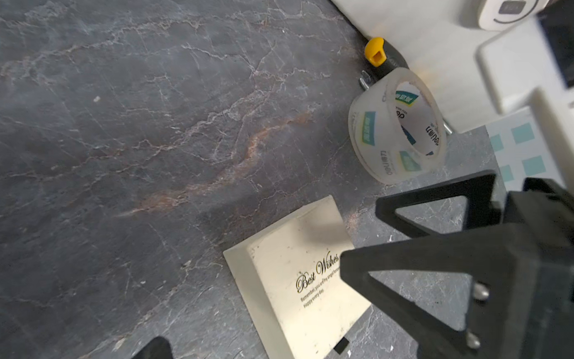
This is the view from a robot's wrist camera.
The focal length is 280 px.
Distance from the box at (296, 290) to the tape roll at (396, 126)? No need to be exact. Tell me briefly. -> The distance is about 170 mm.
Camera-to-spot at pixel (477, 345) range? No need to be exact. Tell me briefly. -> That's 108 mm.
Estimate, in the real 3D scene, the distance from the spot at pixel (31, 150) to the spot at pixel (102, 178). No need to be exact. Tell me briefly. -> About 32 mm apart.
what depth is the spot at pixel (69, 22) at
No need to be exact. Tell me briefly. -> The camera is 170 mm from the spot at pixel (69, 22).
Assess if the spot at pixel (258, 130) is at a larger distance from the camera than the box at (296, 290). True or false? -> true
